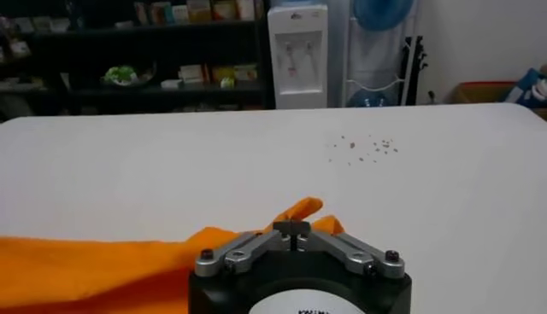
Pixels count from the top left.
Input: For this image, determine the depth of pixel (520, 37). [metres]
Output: 1.61 m
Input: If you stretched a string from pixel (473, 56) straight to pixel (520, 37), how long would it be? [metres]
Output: 0.24 m
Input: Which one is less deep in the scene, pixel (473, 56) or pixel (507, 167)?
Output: Pixel (507, 167)
